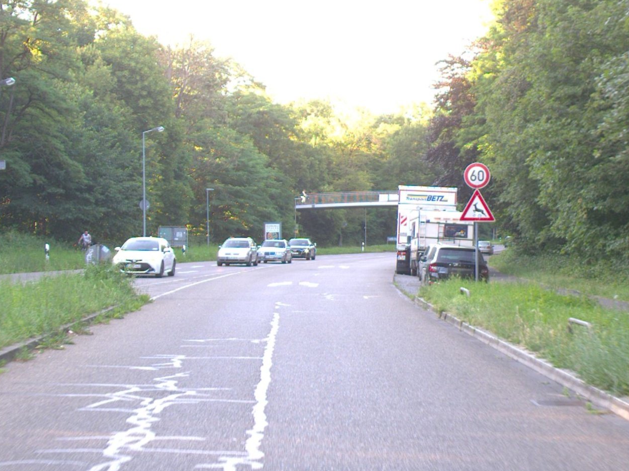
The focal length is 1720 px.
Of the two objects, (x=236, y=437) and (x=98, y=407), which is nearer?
(x=236, y=437)

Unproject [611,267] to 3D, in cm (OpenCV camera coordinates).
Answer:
(949, 104, 5511)

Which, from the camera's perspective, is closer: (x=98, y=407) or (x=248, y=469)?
(x=248, y=469)

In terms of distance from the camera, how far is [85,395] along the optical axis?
16.5m

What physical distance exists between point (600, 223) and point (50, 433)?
44176 mm

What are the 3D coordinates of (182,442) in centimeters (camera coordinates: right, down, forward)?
(-99, 155, 1294)

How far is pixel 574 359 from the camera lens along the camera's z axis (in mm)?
18517

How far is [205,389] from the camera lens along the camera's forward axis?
1731 cm

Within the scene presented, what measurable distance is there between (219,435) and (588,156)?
39.0m

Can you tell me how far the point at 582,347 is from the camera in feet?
61.3

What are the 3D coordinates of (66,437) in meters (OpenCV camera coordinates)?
(-1.89, 1.53, 13.10)

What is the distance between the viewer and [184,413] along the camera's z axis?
14.9m

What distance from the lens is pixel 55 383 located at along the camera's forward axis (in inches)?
700

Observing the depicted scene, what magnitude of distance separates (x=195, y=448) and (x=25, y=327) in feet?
34.6

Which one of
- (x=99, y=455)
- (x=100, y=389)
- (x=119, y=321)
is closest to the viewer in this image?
(x=99, y=455)

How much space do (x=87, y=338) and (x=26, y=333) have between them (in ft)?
8.99

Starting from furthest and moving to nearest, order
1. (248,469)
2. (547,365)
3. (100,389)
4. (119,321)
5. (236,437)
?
1. (119,321)
2. (547,365)
3. (100,389)
4. (236,437)
5. (248,469)

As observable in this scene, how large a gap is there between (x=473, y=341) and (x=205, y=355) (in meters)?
5.10

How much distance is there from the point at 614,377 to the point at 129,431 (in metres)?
4.54

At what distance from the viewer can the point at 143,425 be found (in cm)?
1409

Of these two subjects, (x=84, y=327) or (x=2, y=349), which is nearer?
(x=2, y=349)

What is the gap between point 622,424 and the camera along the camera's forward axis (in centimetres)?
1438

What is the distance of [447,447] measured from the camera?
12723mm
